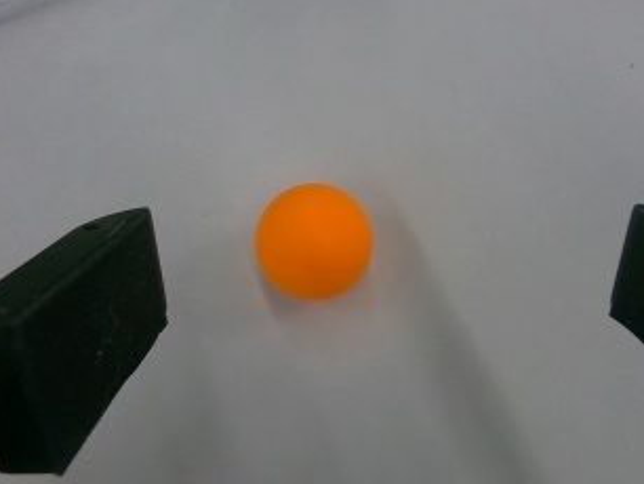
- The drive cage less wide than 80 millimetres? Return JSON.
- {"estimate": null}
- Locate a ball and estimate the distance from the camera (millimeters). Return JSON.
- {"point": [316, 238], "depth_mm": 142}
